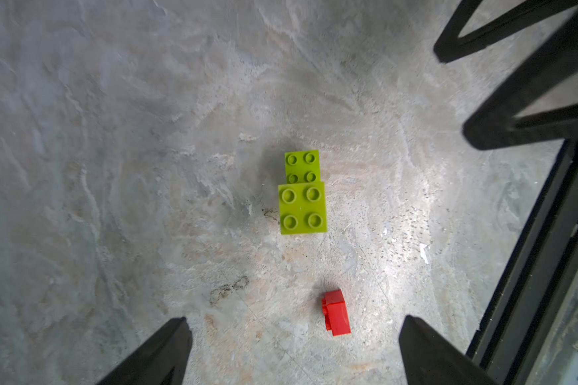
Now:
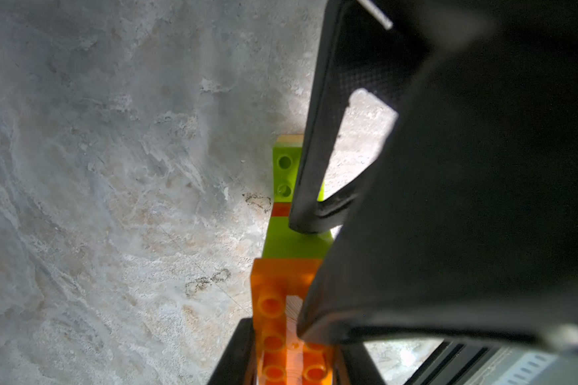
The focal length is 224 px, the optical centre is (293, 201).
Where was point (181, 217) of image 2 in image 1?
[215, 229]
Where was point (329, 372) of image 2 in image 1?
moved
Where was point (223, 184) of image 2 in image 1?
[248, 202]
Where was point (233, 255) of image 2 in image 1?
[252, 263]
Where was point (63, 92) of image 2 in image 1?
[154, 145]
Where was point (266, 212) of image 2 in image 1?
[279, 223]
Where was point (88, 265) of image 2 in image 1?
[138, 273]
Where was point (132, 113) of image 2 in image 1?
[193, 156]
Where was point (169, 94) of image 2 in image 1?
[218, 143]
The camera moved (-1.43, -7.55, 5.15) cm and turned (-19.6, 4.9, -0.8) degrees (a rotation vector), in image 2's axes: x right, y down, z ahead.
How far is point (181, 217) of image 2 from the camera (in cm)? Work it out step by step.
In image 1: (215, 229)
Lens distortion: small
Without the rotation = (215, 229) rotated by (19.6, -4.9, 0.8) degrees = (191, 150)
Parallax in y = 150 - 217 = -67 px
Pixels from centre = 150 - 201 = -51 px
Depth = (focal length × move down - pixels from centre × move ahead) / parallax = (224 × (-7.55) - (-51) × 5.15) / (-67) = (-1691.2 - (-262.65)) / (-67) = -1428.55 / (-67) = 21.3 cm
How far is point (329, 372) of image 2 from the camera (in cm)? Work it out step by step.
In image 1: it moved, so can't triangulate
Estimated depth ≈ 7.9 cm
